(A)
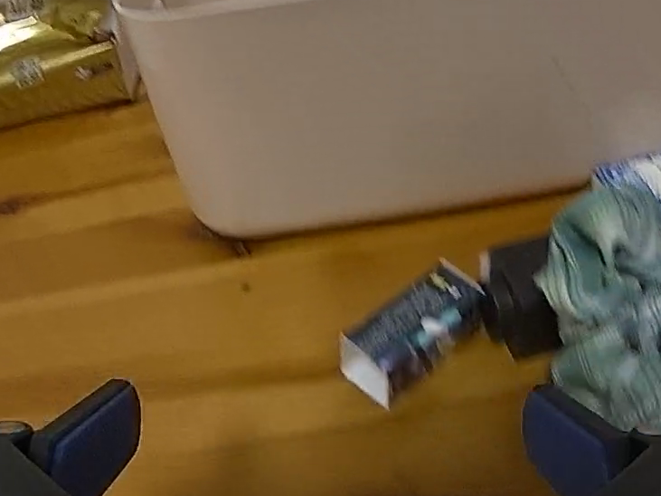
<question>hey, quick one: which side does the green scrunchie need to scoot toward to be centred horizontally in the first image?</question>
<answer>Left</answer>
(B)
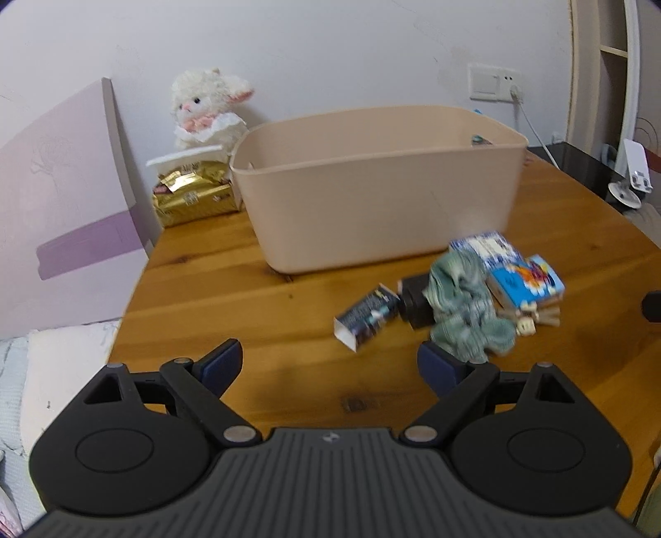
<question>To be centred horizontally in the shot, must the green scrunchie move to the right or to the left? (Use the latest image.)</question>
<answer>Left</answer>
